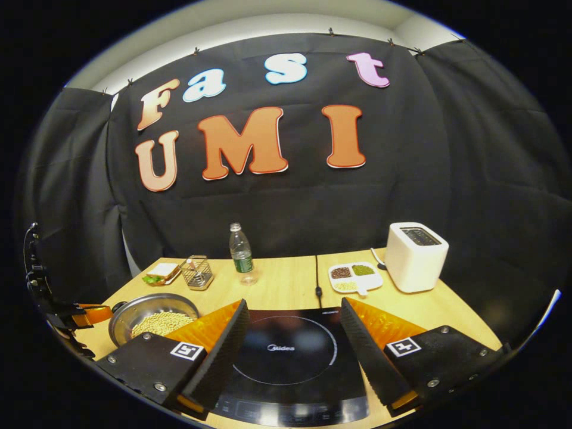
Query: Roughly how far is the point at [298, 192] from the point at [409, 151] in the actual scene?
A: 137.5 centimeters B: 87.5 centimeters C: 55.6 centimeters
Result: C
Query: How far is it from the point at [370, 98] over to the point at [353, 142]?
A: 16.4 centimeters B: 29.0 centimeters C: 5.3 centimeters D: 9.3 centimeters
Result: B
Query: What's the depth of the point at [267, 114] in this frame?
A: 126.7 centimeters B: 69.8 centimeters C: 38.5 centimeters
Result: B
Query: Is the point at [259, 347] nearer than 20 centimeters to the camera or not?
A: Yes B: No
Result: B
Query: How long would a straight line from the point at [202, 151] to the point at [259, 347] be?
A: 42.6 centimeters B: 11.2 centimeters C: 83.0 centimeters D: 21.9 centimeters
Result: C
Query: What's the z-distance of the point at [202, 151] from the camera?
A: 32.9 centimeters B: 49.7 centimeters C: 113.4 centimeters D: 75.1 centimeters
Result: D
